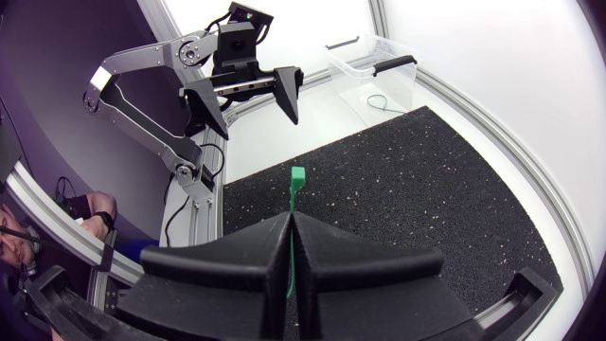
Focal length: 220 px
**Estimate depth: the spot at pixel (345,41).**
That's 0.593 m.

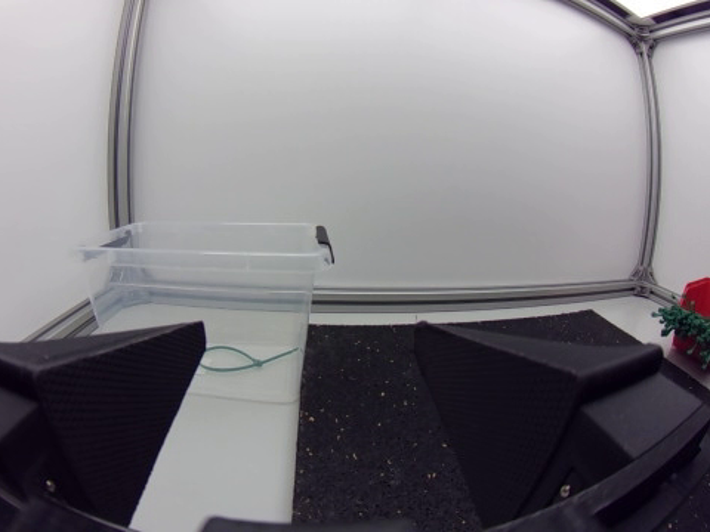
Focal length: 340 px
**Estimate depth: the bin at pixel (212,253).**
That's 0.272 m.

